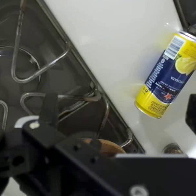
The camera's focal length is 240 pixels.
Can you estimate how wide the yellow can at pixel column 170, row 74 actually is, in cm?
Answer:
5.6 cm
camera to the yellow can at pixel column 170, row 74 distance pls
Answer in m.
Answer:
0.380 m
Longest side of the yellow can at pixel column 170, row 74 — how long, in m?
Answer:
0.146 m
